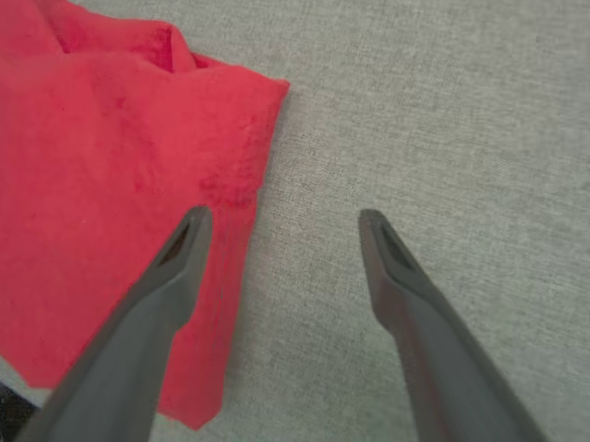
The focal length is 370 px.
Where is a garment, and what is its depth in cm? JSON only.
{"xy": [45, 133], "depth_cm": 14.8}
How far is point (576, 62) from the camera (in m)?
0.140
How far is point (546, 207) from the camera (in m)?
0.133
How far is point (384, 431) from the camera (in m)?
0.136
